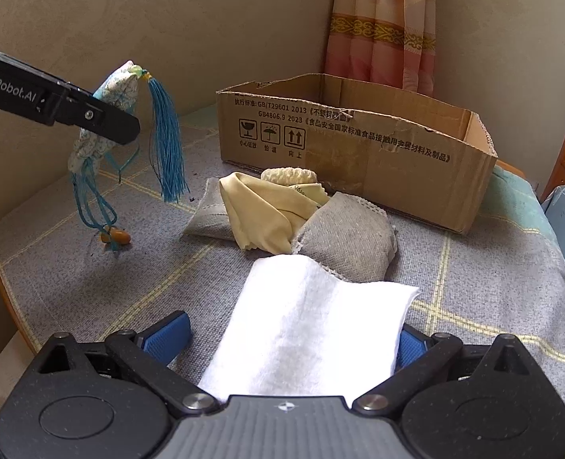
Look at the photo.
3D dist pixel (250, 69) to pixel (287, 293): 577 millimeters
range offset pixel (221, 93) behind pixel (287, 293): 123 millimeters
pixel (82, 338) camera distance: 134 millimeters
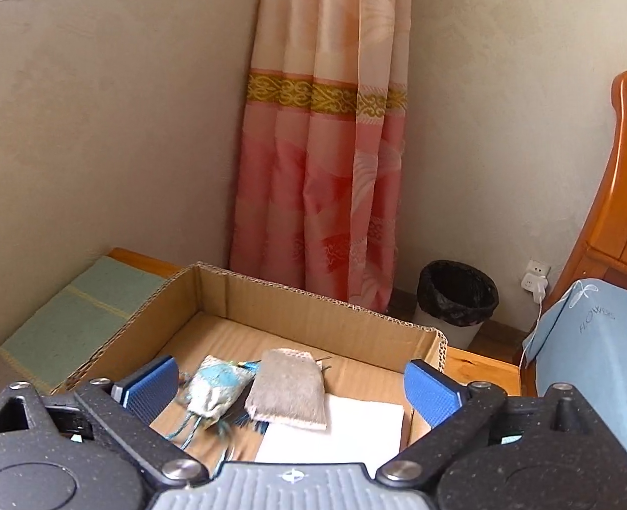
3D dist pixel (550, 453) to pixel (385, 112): 763 millimeters
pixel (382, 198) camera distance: 878 millimeters
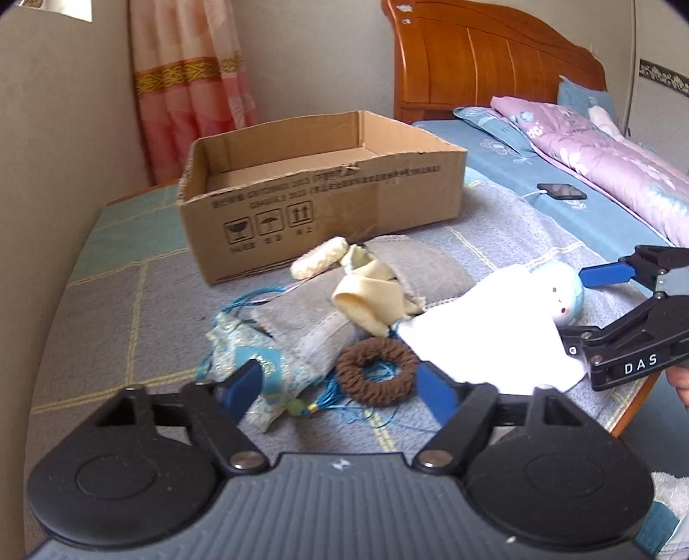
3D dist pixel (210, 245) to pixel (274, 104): 1115 millimeters
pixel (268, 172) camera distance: 402 millimeters
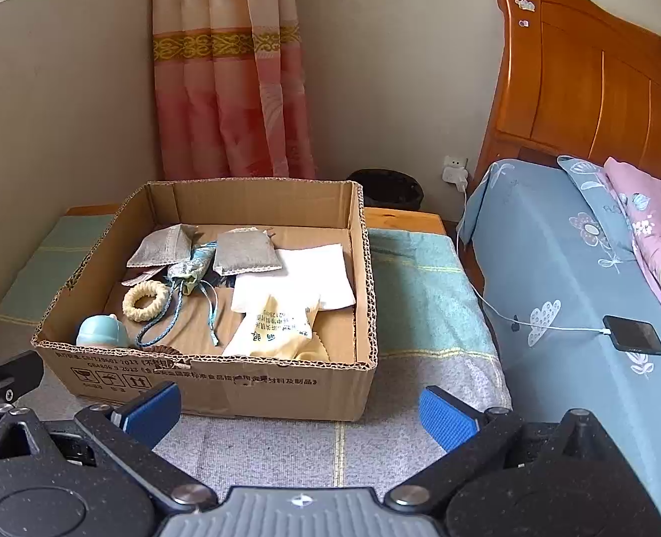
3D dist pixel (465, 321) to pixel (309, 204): 214 millimeters
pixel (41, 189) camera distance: 408 millimeters
